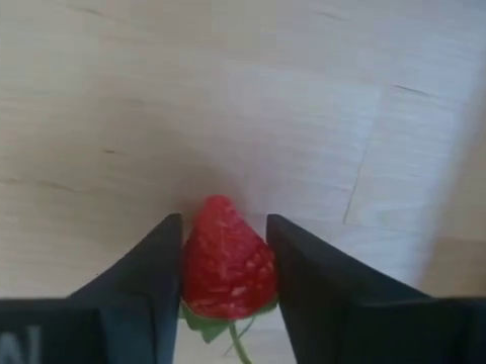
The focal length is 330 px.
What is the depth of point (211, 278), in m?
0.09
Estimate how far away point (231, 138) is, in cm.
10.2
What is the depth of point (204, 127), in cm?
10.1
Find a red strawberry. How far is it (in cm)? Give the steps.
Location: (225, 260)
Opposite edges: (182, 277), (275, 280)
Span in the image = √((275 − 182)² + (280 − 277)²) = 93 px
Actual span ≈ 2.6 cm
Depth = focal length × actual span ÷ span in the image = 330 × 2.6 ÷ 93 = 9.2 cm
